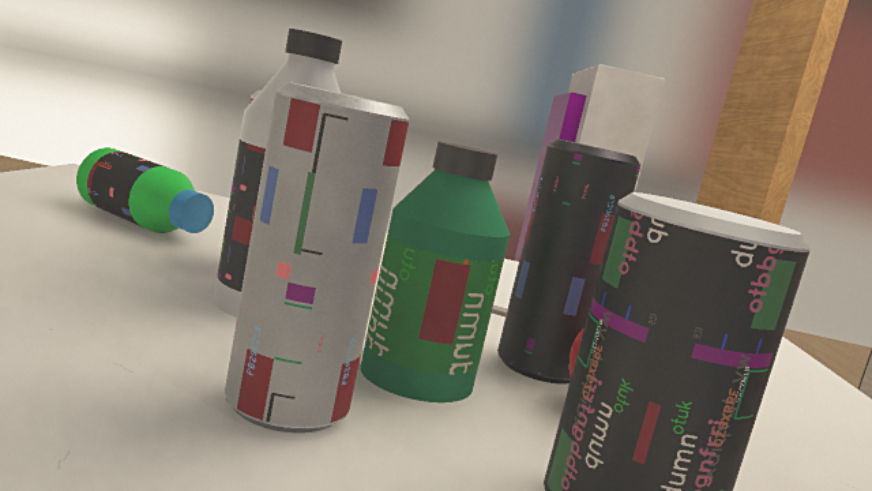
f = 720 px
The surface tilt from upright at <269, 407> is 0 deg.
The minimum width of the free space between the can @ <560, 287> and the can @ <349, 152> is 0.123 m.
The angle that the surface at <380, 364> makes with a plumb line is 0 deg.
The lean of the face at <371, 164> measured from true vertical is 0 deg.
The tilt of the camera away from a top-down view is 79 deg.
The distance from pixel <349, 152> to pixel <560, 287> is 0.176 m.
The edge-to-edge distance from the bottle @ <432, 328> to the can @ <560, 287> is 0.035 m.
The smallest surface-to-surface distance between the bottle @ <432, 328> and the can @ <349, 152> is 0.029 m.
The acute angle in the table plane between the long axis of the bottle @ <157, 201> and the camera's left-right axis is 33 deg.
